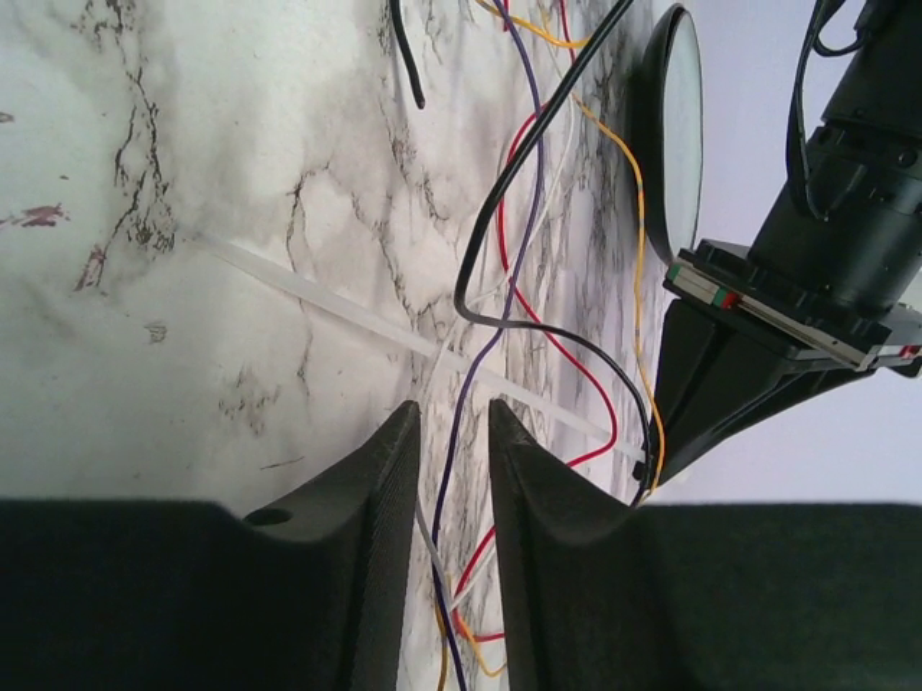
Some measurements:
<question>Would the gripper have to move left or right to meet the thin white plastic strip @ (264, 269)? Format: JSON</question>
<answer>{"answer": "left"}</answer>
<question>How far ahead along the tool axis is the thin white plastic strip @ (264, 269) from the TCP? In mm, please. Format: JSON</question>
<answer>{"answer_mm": 13}</answer>
